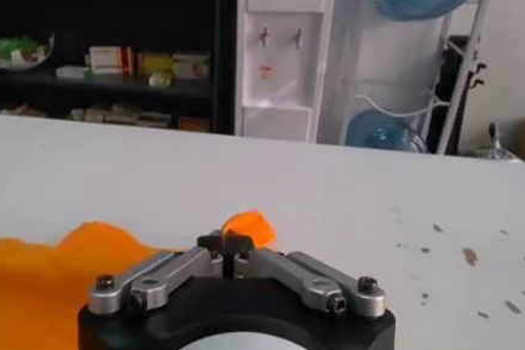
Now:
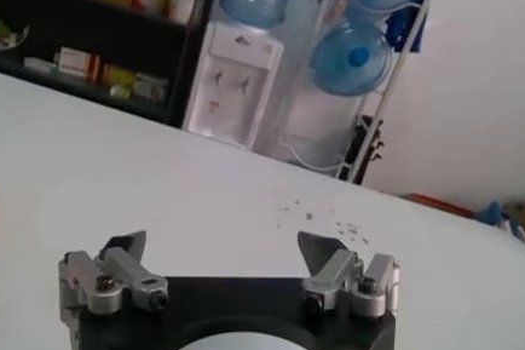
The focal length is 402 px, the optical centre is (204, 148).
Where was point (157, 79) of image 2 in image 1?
[197, 55]
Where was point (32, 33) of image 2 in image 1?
[58, 40]
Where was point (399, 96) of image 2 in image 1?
[495, 0]
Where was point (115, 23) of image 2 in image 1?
[138, 6]
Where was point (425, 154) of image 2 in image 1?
out of view
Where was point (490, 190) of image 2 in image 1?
out of view
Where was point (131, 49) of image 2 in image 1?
[161, 29]
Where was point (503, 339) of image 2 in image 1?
out of view
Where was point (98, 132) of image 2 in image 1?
[106, 175]
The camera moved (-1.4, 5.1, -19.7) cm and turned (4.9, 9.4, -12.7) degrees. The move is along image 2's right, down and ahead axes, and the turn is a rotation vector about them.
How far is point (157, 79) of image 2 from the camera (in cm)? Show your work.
Same point in image 1: (197, 55)
Lens distortion: small
Corrected for the turn = (197, 55) rotated by (-4.9, -9.4, 12.7) degrees = (148, 83)
Shift in x = 148 - 157 = -9 px, too small to triangulate
Depth ≈ 184.9 cm
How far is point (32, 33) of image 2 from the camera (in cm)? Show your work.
Same point in image 1: (58, 40)
Lens distortion: small
Corrected for the turn = (58, 40) rotated by (-4.9, -9.4, 12.7) degrees = (9, 32)
Shift in x = 9 - 32 = -23 px
Pixels from centre = 9 - 204 = -195 px
Depth = (focal length × move right - pixels from centre × move ahead) / shift = (402 × (-1.4) - (-195) × (-19.7)) / (-23) = (-562.8 - 3841.5) / (-23) = -4404.3 / (-23) = 191.5 cm
